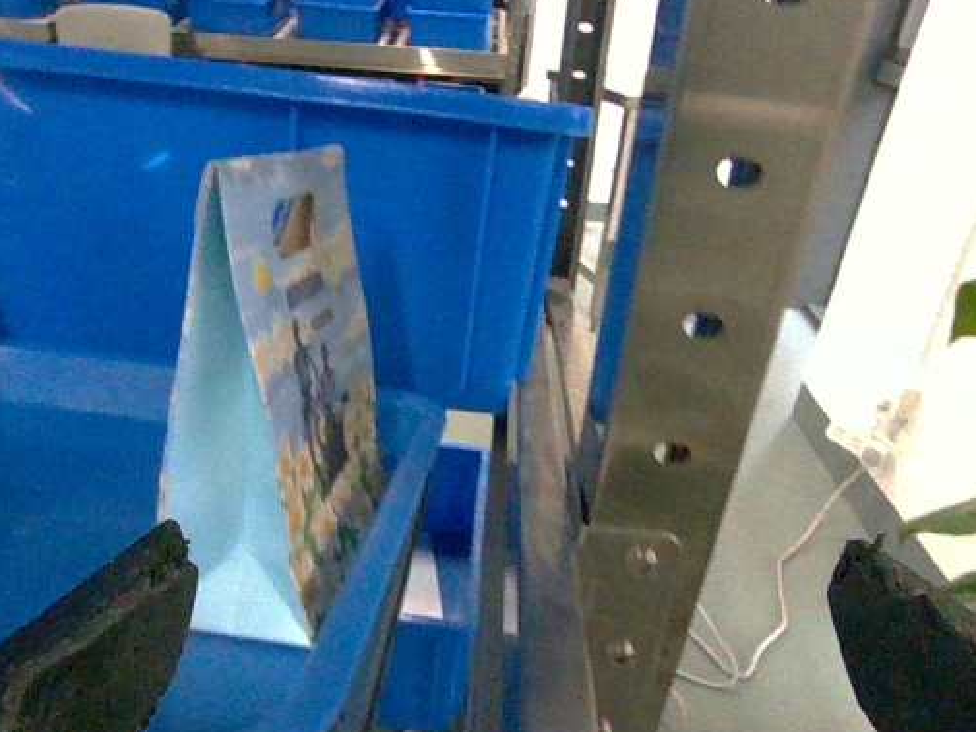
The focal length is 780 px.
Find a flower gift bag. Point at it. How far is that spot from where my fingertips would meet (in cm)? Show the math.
Where the fingertips would meet: at (512, 552), depth ≈ 10.1 cm
Flower gift bag: at (270, 469), depth ≈ 24.8 cm
Ahead = object depth - fingertip depth = 24.8 - 10.1 = 14.7 cm
Right of the fingertips ≈ -6.4 cm
Down from the fingertips ≈ 0.7 cm
Total distance = √(ahead² + right² + down²) = √(14.7² + (-6.4)² + 0.7²) = 16.0 cm
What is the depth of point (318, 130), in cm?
38.5
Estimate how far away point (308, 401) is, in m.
0.276
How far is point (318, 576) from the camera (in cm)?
27.1
